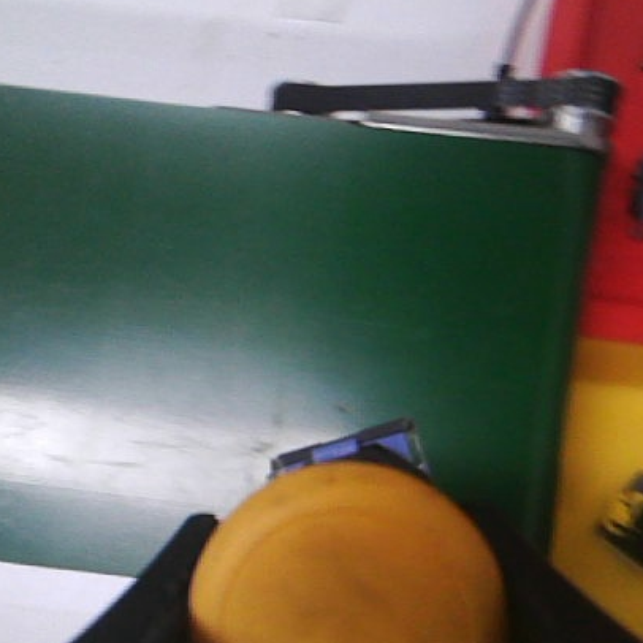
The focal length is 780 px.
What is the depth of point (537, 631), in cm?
8.1
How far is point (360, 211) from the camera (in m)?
0.244
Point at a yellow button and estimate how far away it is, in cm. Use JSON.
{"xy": [347, 589], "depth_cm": 8.9}
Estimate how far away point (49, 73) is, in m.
0.337
